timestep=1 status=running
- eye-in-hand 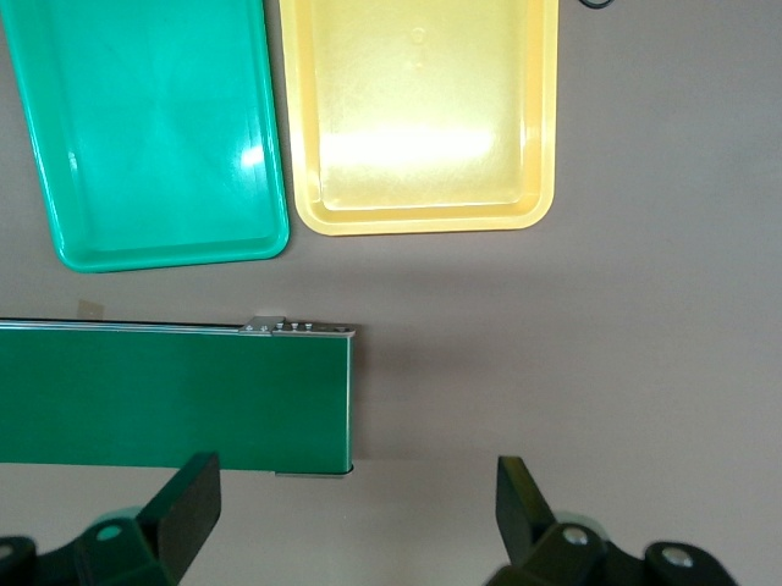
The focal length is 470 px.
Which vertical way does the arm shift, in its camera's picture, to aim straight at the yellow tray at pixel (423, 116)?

up

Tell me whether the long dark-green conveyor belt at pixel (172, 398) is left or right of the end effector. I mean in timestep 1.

left

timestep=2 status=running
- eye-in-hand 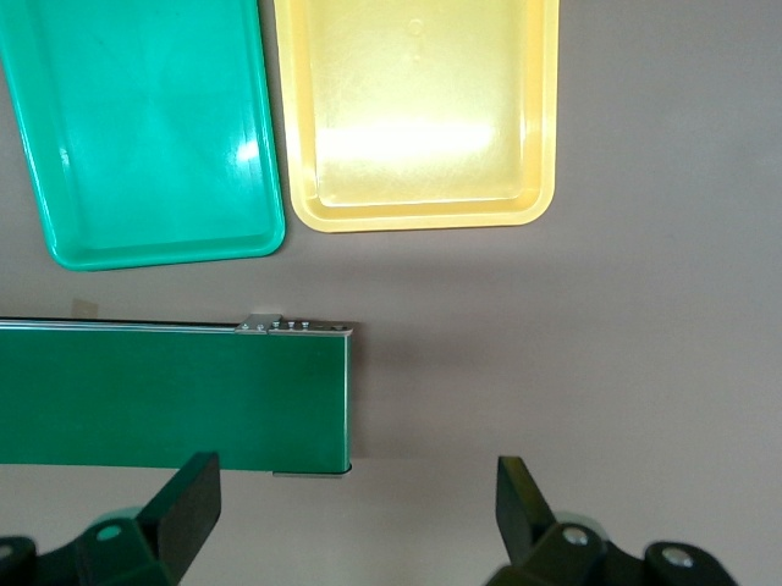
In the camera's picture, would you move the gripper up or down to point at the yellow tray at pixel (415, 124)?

up

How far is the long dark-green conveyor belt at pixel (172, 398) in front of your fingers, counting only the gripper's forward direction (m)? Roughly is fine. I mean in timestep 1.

around 0.31 m

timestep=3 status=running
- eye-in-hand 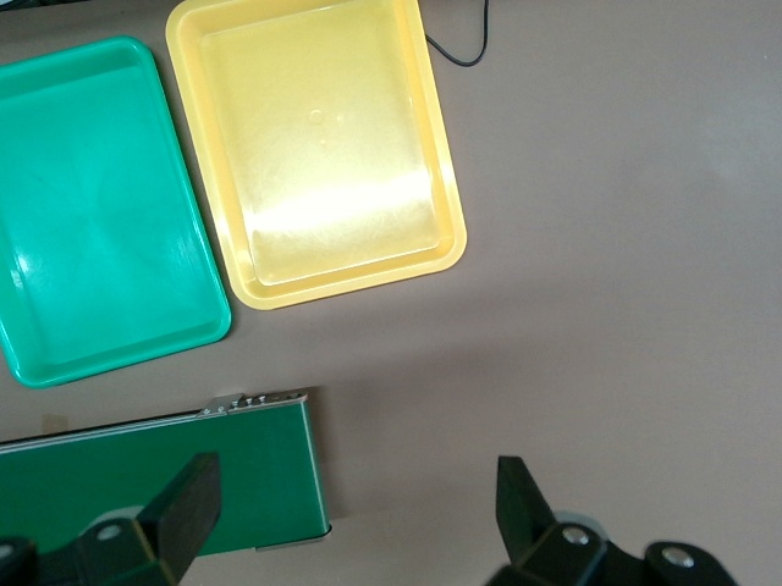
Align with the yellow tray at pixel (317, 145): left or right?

left

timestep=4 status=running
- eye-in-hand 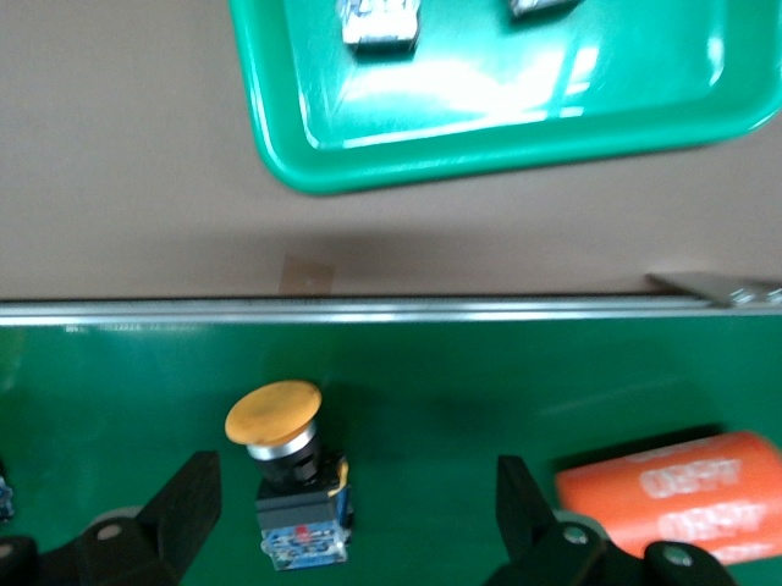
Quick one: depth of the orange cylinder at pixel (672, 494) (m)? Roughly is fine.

around 0.19 m

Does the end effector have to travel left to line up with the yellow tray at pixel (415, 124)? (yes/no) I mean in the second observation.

no

